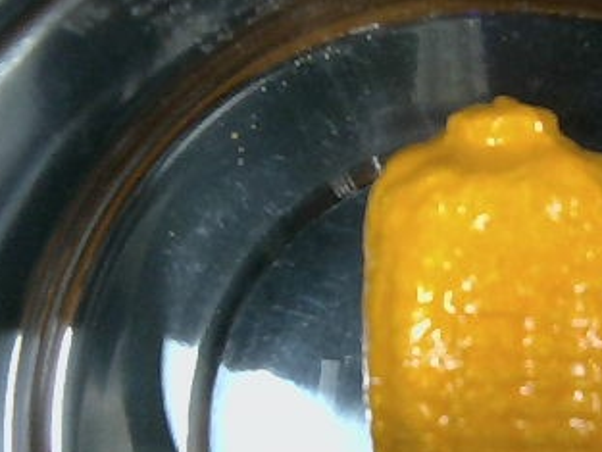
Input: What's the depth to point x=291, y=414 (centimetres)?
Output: 20.9
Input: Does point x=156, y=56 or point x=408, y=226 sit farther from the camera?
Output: point x=156, y=56
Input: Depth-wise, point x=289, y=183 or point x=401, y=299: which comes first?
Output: point x=401, y=299
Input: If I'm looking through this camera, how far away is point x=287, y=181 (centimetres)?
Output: 20.0
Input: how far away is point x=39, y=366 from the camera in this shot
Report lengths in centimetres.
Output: 18.8
